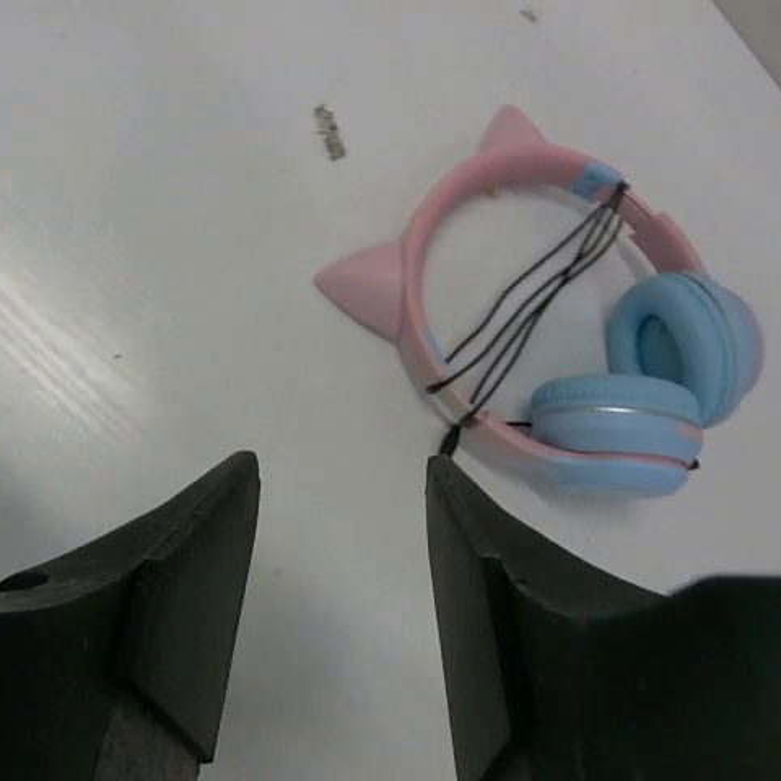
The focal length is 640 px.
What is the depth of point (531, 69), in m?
0.395
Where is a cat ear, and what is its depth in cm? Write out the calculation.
Location: (362, 283)
Opposite edges: (321, 291), (401, 291)
Size in pixels = 401 - 321 = 80 px
Physical size ≈ 4.1 cm
Distance from the camera = focal length * physical size / size in pixels = 640 * 4.1 / 80 = 32.8 cm
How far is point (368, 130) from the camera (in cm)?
35.1
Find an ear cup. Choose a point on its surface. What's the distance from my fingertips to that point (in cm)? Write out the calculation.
Where the fingertips would meet: pixel (339, 468), depth ≈ 14.9 cm
Ear cup: pixel (680, 329), depth ≈ 33.1 cm
Forward = object depth - fingertip depth = 33.1 - 14.9 = 18.2 cm
Right of the fingertips ≈ 17.1 cm
Down from the fingertips ≈ -4.8 cm
Straight-line distance = sqrt(forward^2 + right^2 + down^2) = sqrt(18.2^2 + 17.1^2 + (-4.8)^2) = 25.4 cm
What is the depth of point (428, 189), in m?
0.360
